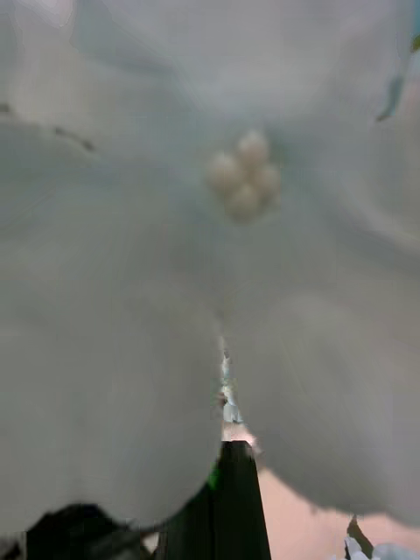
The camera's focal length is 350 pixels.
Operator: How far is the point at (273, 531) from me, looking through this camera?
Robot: Roughly 0.446 meters.
